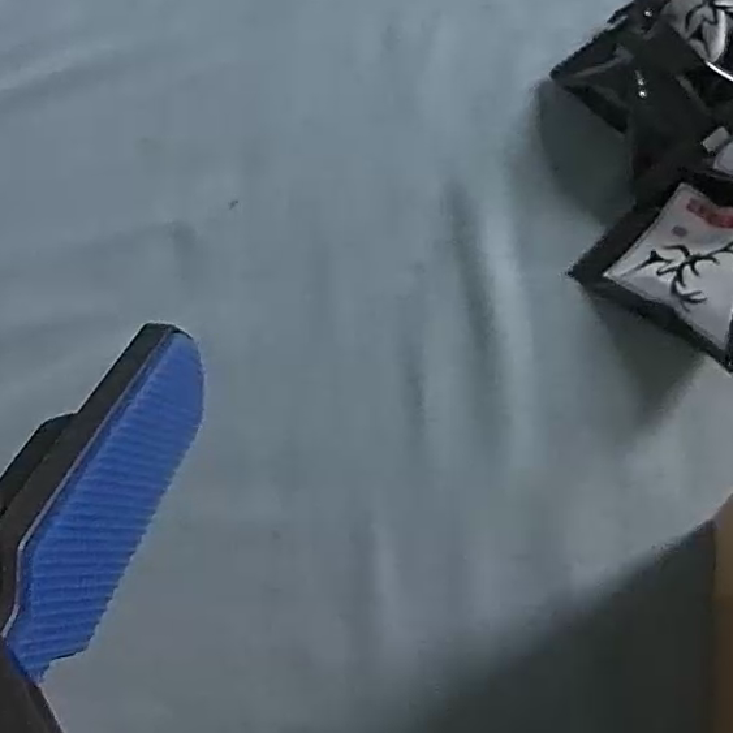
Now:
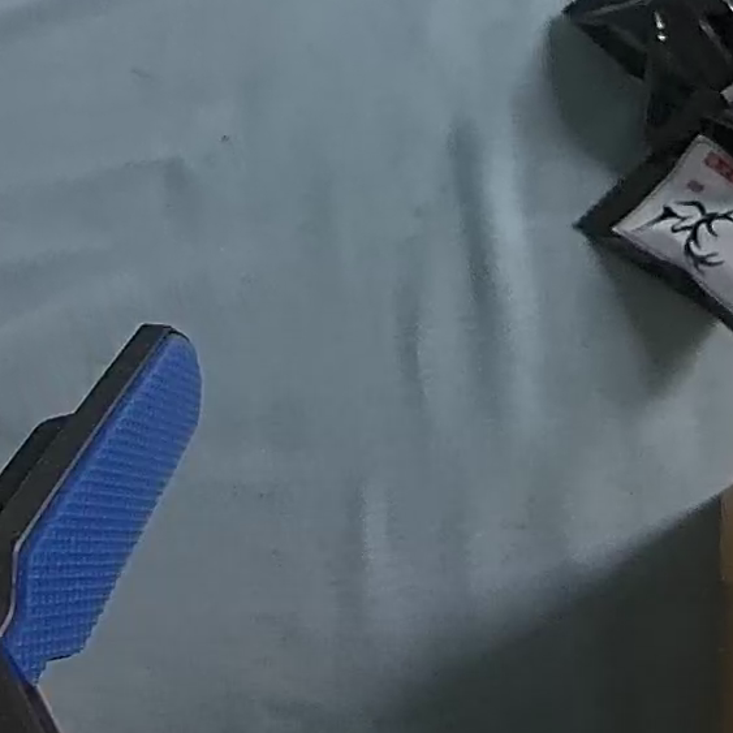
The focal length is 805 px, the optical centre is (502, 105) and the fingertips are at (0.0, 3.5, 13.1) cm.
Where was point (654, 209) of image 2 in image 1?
[641, 254]
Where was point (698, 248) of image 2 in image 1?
[683, 287]
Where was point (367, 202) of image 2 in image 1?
[366, 260]
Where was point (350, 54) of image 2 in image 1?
[348, 121]
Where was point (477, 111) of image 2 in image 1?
[469, 171]
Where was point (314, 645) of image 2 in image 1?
[324, 674]
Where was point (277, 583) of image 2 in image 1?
[288, 617]
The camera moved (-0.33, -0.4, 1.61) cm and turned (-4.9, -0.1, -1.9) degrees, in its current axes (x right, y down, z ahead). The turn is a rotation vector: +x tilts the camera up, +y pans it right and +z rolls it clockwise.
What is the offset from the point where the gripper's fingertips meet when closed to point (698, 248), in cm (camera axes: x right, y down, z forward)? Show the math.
Match in image 1: (683, 287)
Lens distortion: too large to triangulate
Depth ≈ 22.8 cm
Right of the camera ≈ 5.7 cm
Down from the camera ≈ 4.2 cm
Offset = (right, down, depth) − fingertips = (5.7, 4.2, 22.8) − (0.0, 3.5, 13.1) = (5.7, 0.7, 9.7) cm
Between the fingers? no
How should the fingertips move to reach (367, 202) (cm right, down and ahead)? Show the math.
Match in image 1: (366, 260)
Lens distortion: too large to triangulate
Depth ≈ 26.8 cm
Right of the camera = (x − centre x) × depth ÷ focal length = (367 − 502) × 26.8 ÷ 805 = -4.5 cm
Down from the camera = (y − centre y) × depth ÷ focal length = (202 − 105) × 26.8 ÷ 805 = 3.2 cm
Offset = (right, down, depth) − fingertips = (-4.5, 3.2, 26.8) − (0.0, 3.5, 13.1) = (-4.5, -0.3, 13.7) cm
Between the fingers? no
